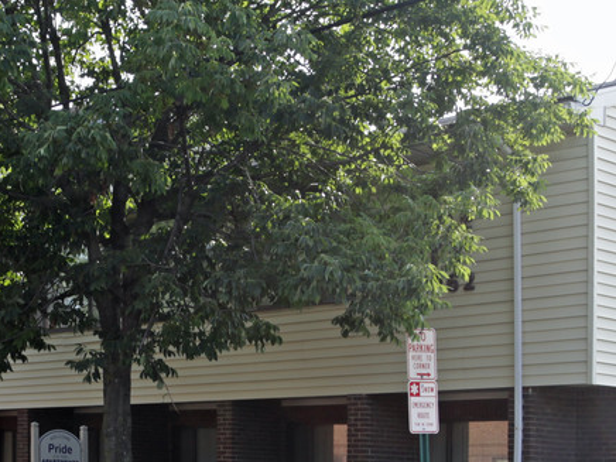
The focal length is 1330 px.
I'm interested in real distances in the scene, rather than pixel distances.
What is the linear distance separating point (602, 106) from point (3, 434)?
15.9 metres

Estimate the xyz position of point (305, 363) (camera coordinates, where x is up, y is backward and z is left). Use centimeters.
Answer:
(-205, -2056, 4)

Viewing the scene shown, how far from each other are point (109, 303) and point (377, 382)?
17.5 feet

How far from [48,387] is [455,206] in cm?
1296

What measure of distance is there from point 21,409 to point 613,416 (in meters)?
12.2

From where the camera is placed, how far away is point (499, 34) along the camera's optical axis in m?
15.1

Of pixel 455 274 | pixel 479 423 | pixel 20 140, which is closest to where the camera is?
pixel 20 140

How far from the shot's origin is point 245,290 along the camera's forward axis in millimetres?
14038

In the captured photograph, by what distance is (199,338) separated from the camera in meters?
15.2

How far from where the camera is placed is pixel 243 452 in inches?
844

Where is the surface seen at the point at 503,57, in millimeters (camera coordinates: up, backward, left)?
(1922, -15151, -2160)

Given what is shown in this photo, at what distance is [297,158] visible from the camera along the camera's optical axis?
1579 centimetres

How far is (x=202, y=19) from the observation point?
12.7 metres

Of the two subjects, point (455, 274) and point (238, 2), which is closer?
point (238, 2)

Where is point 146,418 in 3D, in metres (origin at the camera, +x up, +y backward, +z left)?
(-3.55, -24.91, 3.06)

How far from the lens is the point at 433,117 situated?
15105mm

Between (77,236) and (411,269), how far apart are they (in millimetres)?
4371

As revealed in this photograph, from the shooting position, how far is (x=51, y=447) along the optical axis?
69.9 ft

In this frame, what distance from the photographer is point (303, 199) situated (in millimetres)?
15312

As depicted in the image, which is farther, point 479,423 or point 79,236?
point 479,423

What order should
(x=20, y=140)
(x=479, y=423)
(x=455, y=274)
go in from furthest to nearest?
(x=479, y=423)
(x=455, y=274)
(x=20, y=140)

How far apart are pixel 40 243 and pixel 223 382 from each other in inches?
259

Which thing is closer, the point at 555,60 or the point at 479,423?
the point at 555,60
